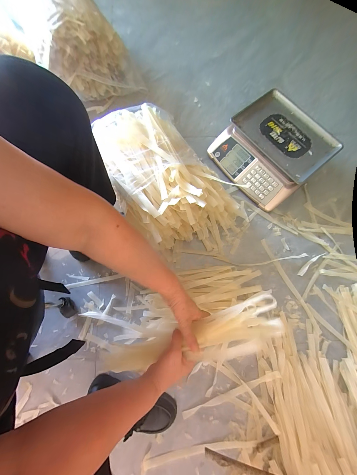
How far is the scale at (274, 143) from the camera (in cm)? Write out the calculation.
Edge pixels: (231, 182), (306, 114)
Real span ≈ 38.3 cm
Span in pixels = √((306 − 231)² + (182 − 114)²) = 101 px
Focal length ≈ 180 px
Distance = focal length × real span ÷ span in pixels = 180 × 38.3 ÷ 101 = 68.3 cm
